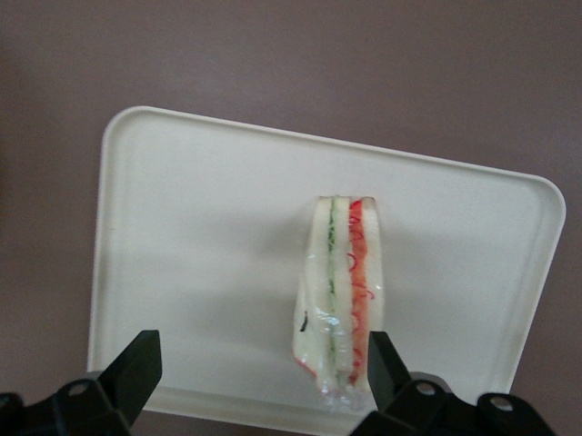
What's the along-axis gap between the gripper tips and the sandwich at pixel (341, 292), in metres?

That'd be 0.093 metres.

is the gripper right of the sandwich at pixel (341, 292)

nope

